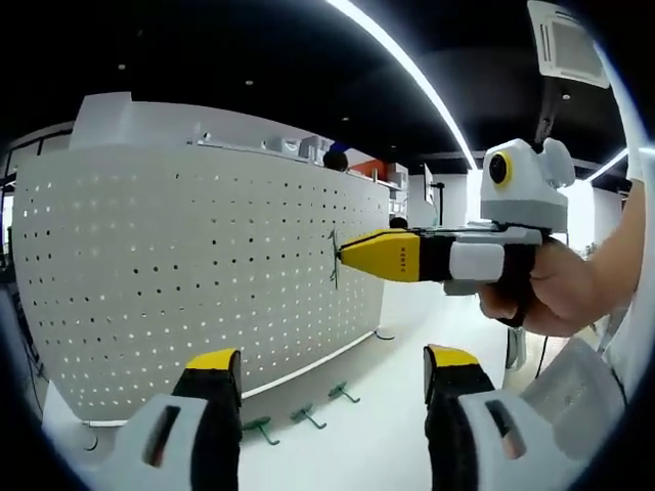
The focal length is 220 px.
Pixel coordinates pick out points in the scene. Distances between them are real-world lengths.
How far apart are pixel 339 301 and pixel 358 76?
2706 mm

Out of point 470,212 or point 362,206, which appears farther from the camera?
point 470,212

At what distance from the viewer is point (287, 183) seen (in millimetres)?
299

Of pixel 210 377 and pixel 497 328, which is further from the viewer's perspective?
pixel 497 328

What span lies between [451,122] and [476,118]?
74.6cm

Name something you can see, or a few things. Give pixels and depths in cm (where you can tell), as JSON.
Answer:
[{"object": "thin hook", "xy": [336, 260]}, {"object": "white pegboard", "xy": [194, 266], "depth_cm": 22.1}, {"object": "white table", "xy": [409, 430]}]

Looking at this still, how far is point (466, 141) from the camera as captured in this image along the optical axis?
10.105 ft

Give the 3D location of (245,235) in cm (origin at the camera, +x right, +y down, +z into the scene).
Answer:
(-11.0, -1.9, 26.4)

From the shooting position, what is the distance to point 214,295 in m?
0.242

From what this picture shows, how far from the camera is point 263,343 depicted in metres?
0.301

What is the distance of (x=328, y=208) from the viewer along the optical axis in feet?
1.189

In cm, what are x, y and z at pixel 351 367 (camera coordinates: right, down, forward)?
(4.3, 23.6, 38.9)

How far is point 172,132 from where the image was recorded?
1769 millimetres

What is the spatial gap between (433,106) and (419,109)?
0.798ft

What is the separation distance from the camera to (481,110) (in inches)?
88.44

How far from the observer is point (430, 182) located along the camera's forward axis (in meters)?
1.975

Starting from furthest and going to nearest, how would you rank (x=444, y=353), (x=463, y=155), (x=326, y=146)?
(x=463, y=155) > (x=326, y=146) > (x=444, y=353)

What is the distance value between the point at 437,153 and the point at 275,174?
5.113 m
